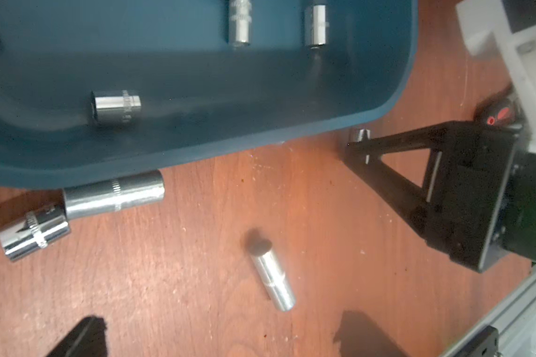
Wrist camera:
Does the slim chrome socket located at 272,269 appear on the right-hand side relative to the gripper? Yes or no? Yes
Say whether the long chrome socket located at 114,195 is left of the gripper. Yes or no? Yes
I want to know how far the slim chrome socket located at 272,269 is from the camera. Use inches. Roughly is fine. 8 inches
Where does the stubby chrome socket located at 33,233 sit, left or right, with respect to the gripper? Left
Still short of the long chrome socket located at 114,195 after the jaws advance 4 inches straight ahead? Yes or no? No
